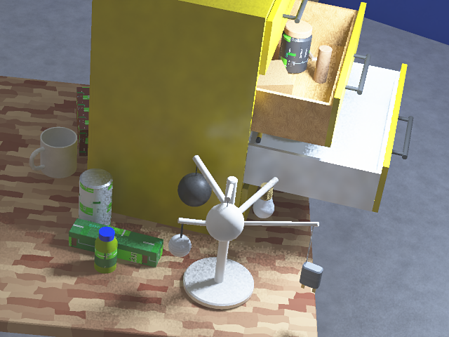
> Give me the width of the can at [95, 196], please. (Unit: m) Tell me briefly.
The can at [95, 196] measures 0.06 m across.
> Which is at a greater distance from the camera, the ball at [224, 222] or the can at [95, 196]? Answer in a sentence.
Of the ball at [224, 222] and the can at [95, 196], the one sitting further away is the can.
> The ball at [224, 222] less wide than 0.03 m? True or false?
false
> How much length does the can at [95, 196] have, in m? Answer in a sentence.
The actual length of the can at [95, 196] is close to 0.11 m.
> how far apart the ball at [224, 222] and the can at [95, 196]
(Unit: m) Answer in a sentence.
The distance from the ball at [224, 222] to the can at [95, 196] is 0.38 m.
